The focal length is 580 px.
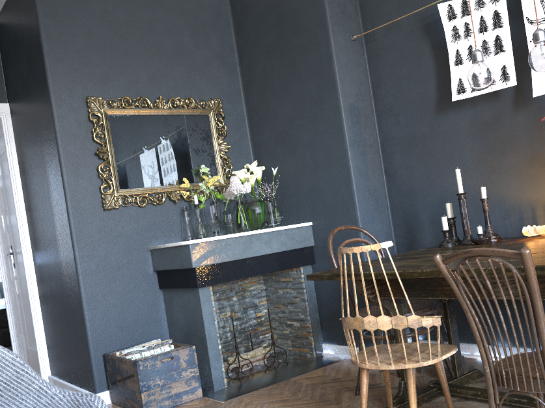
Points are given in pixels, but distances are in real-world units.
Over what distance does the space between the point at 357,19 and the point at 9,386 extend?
3205 millimetres

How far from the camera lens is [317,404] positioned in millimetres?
3037

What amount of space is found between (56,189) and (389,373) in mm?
2584

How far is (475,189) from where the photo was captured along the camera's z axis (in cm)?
337

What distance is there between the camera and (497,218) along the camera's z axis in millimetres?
3268

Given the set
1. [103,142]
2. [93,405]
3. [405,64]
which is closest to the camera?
[93,405]

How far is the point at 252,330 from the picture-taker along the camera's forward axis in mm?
4417

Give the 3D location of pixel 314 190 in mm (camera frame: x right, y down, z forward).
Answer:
(296, -92, 4097)

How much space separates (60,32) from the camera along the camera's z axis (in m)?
3.92

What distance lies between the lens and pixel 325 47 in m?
3.86

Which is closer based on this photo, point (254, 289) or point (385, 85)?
point (385, 85)

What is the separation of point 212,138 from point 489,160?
2087 millimetres

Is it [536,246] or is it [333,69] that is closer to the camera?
[536,246]

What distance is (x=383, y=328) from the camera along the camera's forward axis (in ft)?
7.16

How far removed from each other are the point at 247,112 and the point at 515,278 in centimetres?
334

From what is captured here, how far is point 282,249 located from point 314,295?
0.46 m

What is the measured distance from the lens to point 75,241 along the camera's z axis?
380cm

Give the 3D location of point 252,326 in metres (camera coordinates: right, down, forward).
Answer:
(-0.16, 0.95, 4.42)

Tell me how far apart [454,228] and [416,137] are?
761 millimetres

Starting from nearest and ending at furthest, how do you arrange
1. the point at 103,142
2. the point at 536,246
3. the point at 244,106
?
the point at 536,246, the point at 103,142, the point at 244,106

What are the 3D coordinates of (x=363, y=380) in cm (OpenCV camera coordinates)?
(37, 71, 230)

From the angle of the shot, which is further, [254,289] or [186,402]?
[254,289]

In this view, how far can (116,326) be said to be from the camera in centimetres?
387
